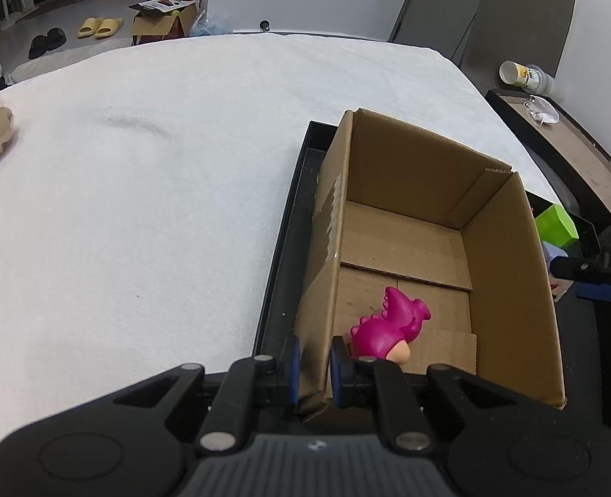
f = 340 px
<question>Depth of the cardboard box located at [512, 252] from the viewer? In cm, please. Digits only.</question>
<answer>21.5</answer>
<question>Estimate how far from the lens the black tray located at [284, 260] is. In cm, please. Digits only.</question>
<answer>25.4</answer>
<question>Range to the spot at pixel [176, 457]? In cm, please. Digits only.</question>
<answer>5.0</answer>
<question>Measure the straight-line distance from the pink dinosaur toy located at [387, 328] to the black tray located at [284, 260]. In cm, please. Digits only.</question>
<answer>9.9</answer>
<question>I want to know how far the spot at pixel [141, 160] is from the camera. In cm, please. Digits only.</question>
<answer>29.3</answer>
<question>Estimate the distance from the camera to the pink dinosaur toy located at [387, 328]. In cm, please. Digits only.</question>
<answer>19.0</answer>
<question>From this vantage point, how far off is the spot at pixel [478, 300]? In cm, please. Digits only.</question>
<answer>24.4</answer>
